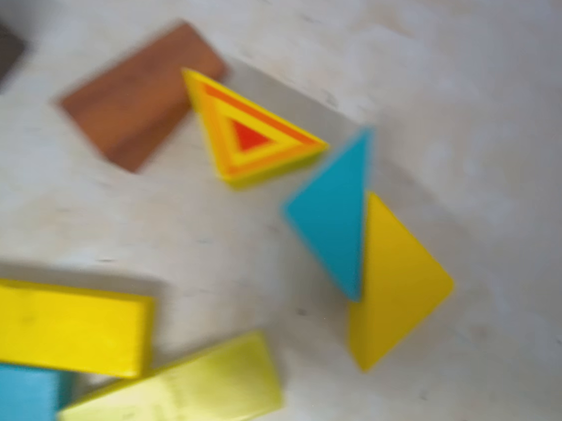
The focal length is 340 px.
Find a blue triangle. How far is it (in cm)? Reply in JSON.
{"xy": [324, 211], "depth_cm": 11.2}
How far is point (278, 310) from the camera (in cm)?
14.1
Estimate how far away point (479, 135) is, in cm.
13.3
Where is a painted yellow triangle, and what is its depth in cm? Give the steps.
Location: (291, 149)
Edge pixels: (219, 175), (257, 105)
Size in pixels = √((257 - 219)² + (175 - 105)²) = 80 px
Physical size ≈ 2.6 cm
Depth = focal length · physical size / size in pixels = 340 · 2.6 / 80 = 11.1 cm
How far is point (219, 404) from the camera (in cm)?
13.0
